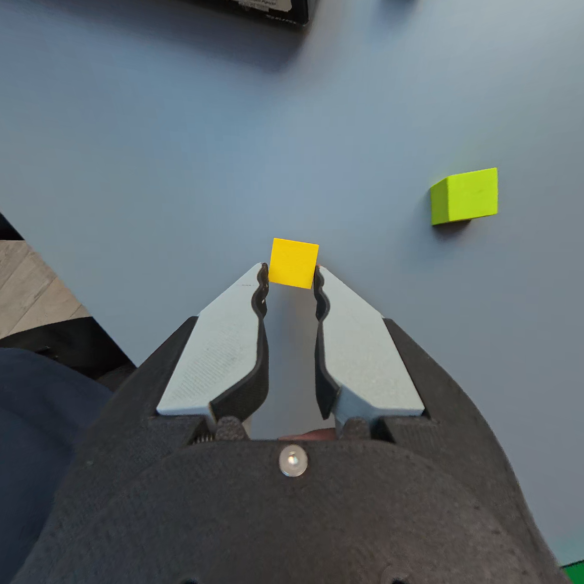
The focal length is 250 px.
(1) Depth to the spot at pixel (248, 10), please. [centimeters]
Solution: 15.7 centimeters
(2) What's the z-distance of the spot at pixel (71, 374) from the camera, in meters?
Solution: 0.258 meters
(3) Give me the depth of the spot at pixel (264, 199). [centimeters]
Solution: 18.2 centimeters
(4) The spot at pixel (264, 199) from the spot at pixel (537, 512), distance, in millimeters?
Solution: 324 millimeters
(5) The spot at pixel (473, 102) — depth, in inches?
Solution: 6.1 inches
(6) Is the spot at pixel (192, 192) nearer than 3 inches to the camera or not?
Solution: No
